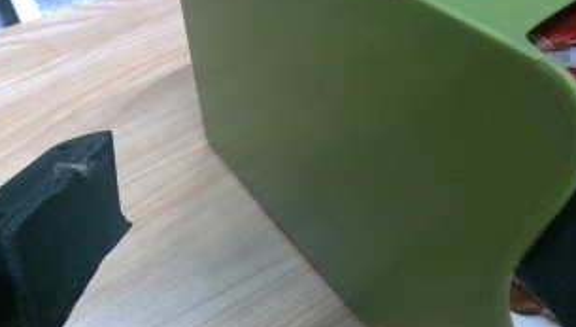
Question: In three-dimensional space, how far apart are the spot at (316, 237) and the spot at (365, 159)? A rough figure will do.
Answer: approx. 59 mm

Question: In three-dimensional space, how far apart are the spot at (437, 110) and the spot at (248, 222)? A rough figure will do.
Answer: approx. 125 mm

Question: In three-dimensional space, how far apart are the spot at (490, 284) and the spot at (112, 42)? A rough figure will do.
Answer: approx. 266 mm

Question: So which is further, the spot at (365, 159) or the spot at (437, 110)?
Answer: the spot at (365, 159)

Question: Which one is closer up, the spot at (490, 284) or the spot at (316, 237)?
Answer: the spot at (490, 284)

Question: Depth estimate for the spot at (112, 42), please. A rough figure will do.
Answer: approx. 270 mm

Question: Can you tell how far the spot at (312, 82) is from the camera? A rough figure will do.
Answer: approx. 108 mm

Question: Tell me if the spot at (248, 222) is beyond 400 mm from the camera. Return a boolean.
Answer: false

